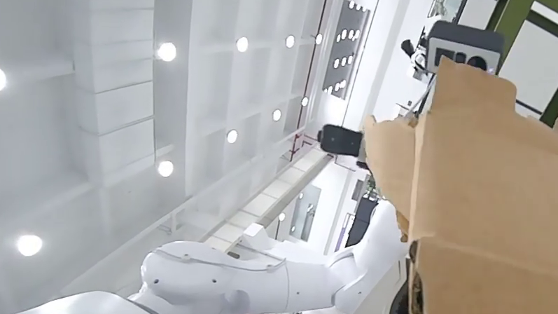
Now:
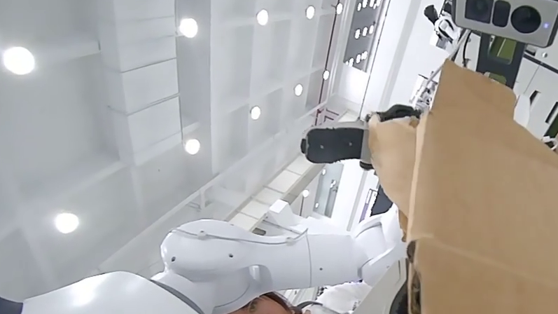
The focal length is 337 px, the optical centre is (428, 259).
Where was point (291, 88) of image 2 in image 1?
[269, 113]
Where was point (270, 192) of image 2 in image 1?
[245, 215]
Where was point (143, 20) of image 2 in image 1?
[120, 43]
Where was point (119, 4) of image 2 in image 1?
[96, 26]
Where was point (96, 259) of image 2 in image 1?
[58, 284]
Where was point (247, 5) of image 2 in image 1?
[227, 32]
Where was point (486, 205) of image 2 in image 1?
moved
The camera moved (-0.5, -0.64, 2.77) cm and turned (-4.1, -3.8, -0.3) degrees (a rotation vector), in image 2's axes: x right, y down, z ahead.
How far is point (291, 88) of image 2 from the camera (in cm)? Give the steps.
Match in image 1: (269, 113)
Lens distortion: small
Corrected for the turn = (269, 113) rotated by (4.1, 3.8, 0.3) degrees = (292, 87)
Disparity in x = 292 - 291 = 1 px, too small to triangulate
Depth by eye ≈ 562.6 cm
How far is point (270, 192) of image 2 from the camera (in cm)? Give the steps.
Match in image 1: (245, 215)
Lens distortion: small
Corrected for the turn = (245, 215) rotated by (4.1, 3.8, 0.3) degrees = (271, 191)
Disparity in x = 271 - 270 = 1 px, too small to triangulate
Depth by eye ≈ 565.3 cm
